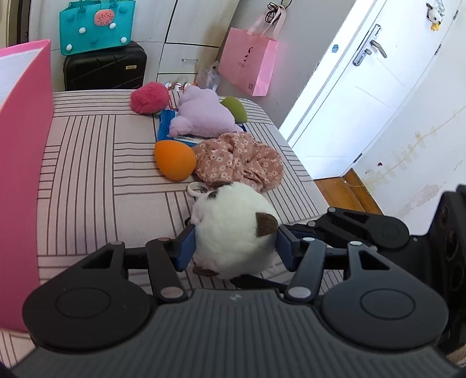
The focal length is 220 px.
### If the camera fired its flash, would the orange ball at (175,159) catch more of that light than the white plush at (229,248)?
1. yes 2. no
2

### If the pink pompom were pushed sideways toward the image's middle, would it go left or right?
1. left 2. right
2

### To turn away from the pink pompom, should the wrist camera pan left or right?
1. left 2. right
2

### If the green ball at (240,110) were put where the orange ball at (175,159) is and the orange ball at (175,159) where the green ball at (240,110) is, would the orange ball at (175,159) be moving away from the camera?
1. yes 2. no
1

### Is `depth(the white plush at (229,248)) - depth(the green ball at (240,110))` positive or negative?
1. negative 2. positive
1

